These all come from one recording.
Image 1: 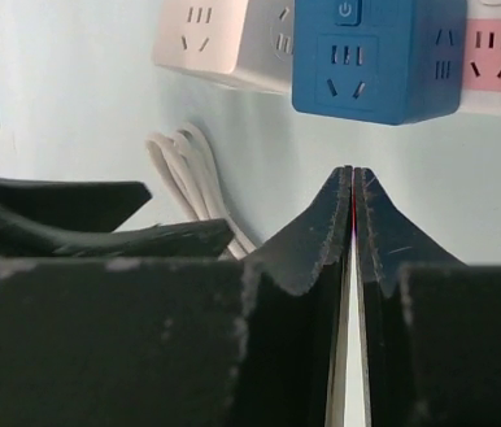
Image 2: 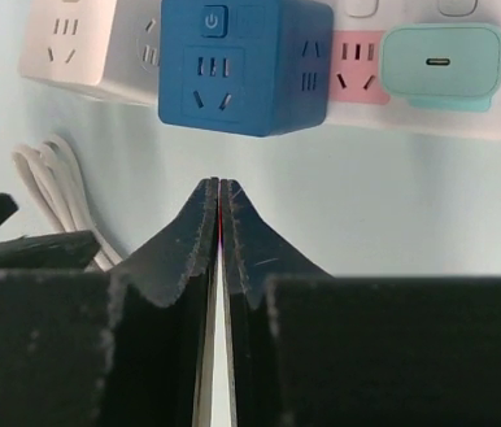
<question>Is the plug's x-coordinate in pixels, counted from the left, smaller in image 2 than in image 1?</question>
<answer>yes</answer>
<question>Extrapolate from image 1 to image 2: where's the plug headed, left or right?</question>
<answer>left</answer>
